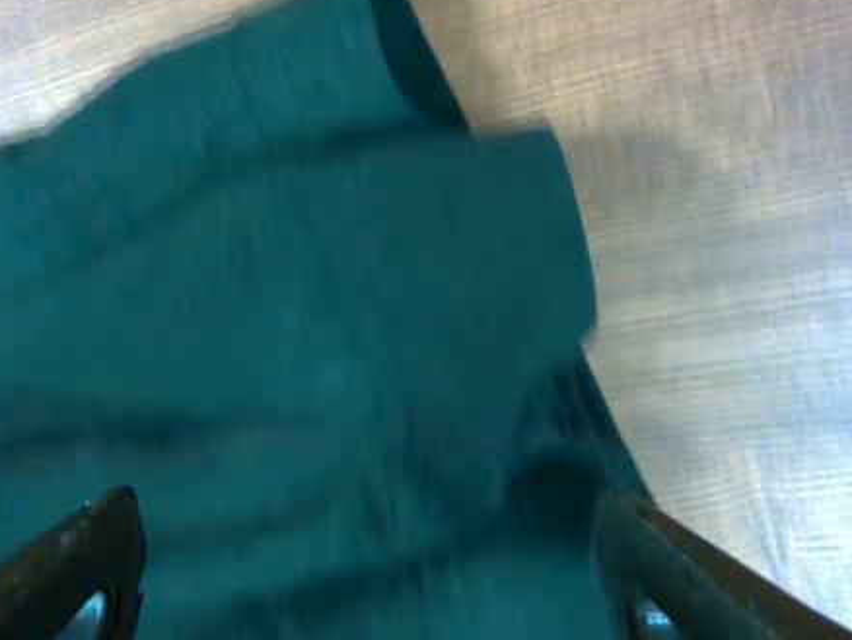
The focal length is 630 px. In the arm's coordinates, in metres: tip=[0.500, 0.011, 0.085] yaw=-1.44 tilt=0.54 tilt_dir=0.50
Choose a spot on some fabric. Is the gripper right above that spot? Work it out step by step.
Fabric: at (224, 300)
Going straight down, the gripper lands at: (442, 437)
Gap right in the image ≈ -0.067 m
Gap up in the image ≈ 0.038 m
Image right, in the arm's axes = (cos(yaw), sin(yaw)) = (cos(-1.44), sin(-1.44)) = (0.130, -0.991)
Image up, in the arm's axes = (-sin(yaw), cos(yaw)) = (0.991, 0.130)
Move = gap right × image right + gap up × image up = -0.067 × (0.130, -0.991) + 0.038 × (0.991, 0.130) = (0.029, 0.071) m
Goal = tip + move = (0.500, 0.011) + (0.029, 0.071) = (0.529, 0.082) m
Length of the move = √(0.029² + 0.071²) = 0.077 m
Lined up (within 0.02 m)? 0.077 ≥ 0.02, so no
